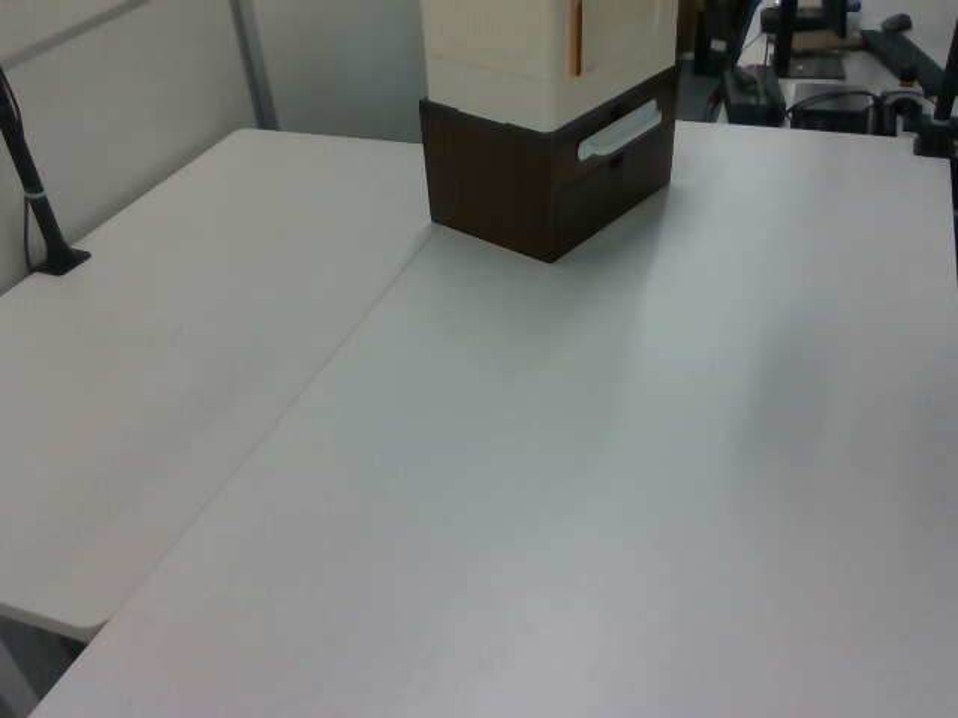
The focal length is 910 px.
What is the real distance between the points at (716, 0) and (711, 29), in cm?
4.0
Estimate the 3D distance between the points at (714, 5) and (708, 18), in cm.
2.2
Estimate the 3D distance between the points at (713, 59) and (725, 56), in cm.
1.4
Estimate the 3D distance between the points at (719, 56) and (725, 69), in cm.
1.9
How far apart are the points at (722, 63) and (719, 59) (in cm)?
0.6
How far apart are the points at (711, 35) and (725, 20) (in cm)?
3.3
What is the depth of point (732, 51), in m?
1.061
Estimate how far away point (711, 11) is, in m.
0.989
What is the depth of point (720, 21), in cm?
99.7
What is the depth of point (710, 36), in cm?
102.6
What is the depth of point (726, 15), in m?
0.985
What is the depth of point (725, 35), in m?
1.013
